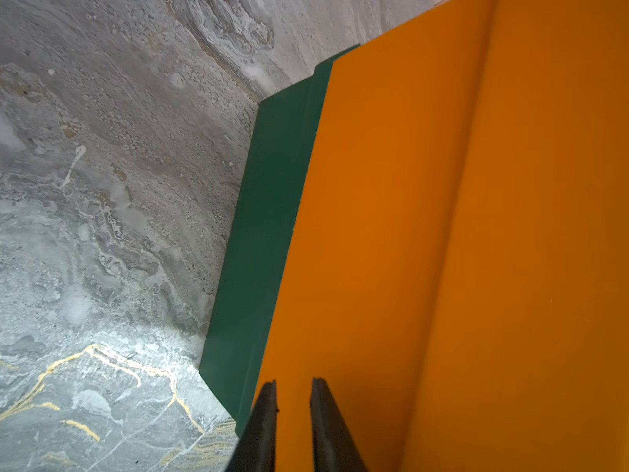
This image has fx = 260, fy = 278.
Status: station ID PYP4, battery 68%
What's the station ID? PYP4
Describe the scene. A large orange folded sheet or panel fills the right side, with a dark green flat item beneath it. They rest on a grey marble-patterned surface with gold-coloured veins. Two dark gripper tips show at the bottom edge.
Is the separation between the point @ (260, 245) and the camera under 33 cm? Write 1 for yes and 0 for no. 1
How much distance separates the camera from the spot at pixel (323, 363), in cm? around 11.3 cm
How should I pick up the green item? Grip it gently by an exposed edge.
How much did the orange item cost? The photo can't show what it cost.
